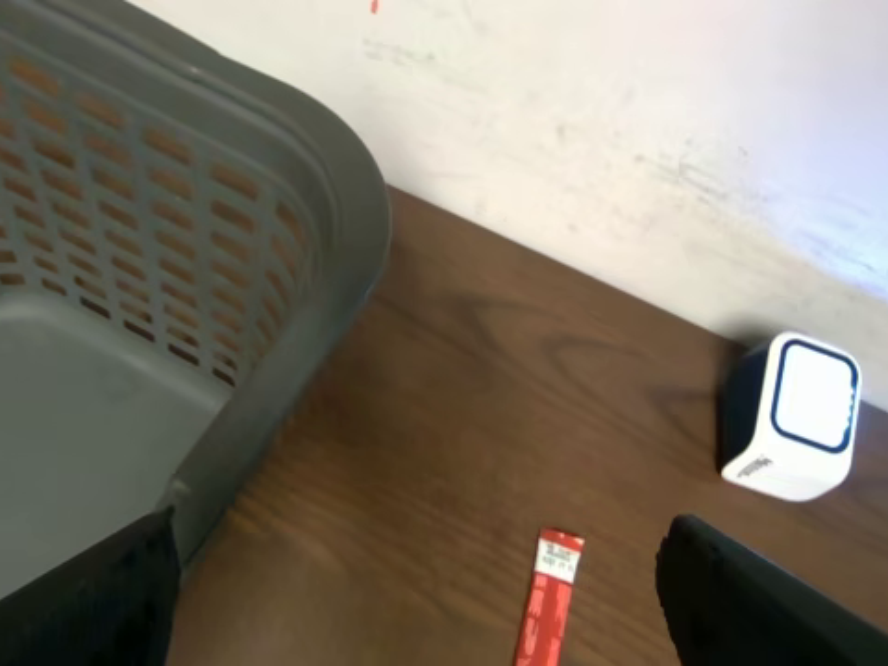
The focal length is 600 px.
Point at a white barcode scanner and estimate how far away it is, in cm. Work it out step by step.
Location: (792, 385)
Edges: (777, 496), (799, 333)
Span in the image = sqrt((799 - 777)^2 + (496 - 333)^2) = 164 px
Real span: about 14.2 cm
Distance = focal length * real span / span in the image = 600 * 14.2 / 164 = 52.0 cm
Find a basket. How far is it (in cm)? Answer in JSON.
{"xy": [106, 228], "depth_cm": 34.1}
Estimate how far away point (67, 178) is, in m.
0.324
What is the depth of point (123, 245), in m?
0.349
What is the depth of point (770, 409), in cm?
48.9
